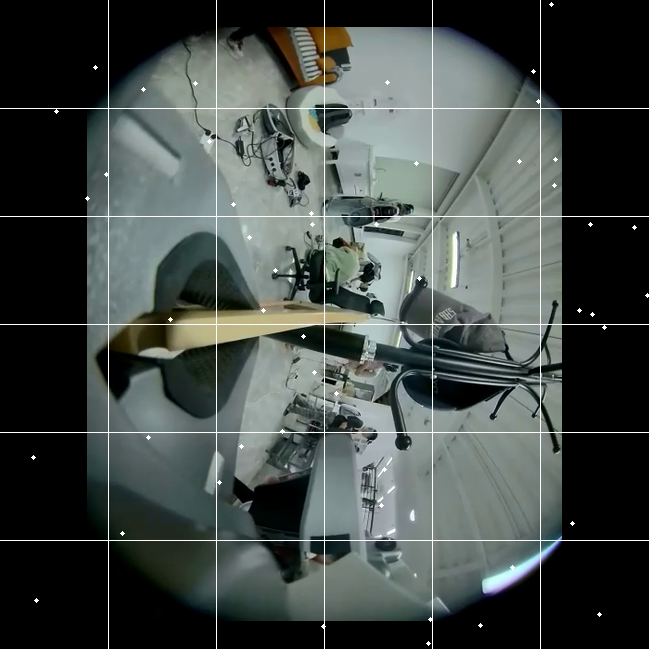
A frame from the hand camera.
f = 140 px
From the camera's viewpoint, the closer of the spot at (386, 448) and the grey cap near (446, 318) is the grey cap near (446, 318).
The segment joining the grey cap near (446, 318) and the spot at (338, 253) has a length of 1.50 metres.
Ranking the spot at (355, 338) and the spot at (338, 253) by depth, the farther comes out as the spot at (338, 253).
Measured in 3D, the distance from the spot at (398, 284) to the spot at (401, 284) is 0.11 metres.
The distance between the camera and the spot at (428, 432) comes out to 2.12 metres.
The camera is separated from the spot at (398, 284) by 4.73 metres.
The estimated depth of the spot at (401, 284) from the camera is 4.71 metres.
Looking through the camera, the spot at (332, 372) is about 4.67 metres away.
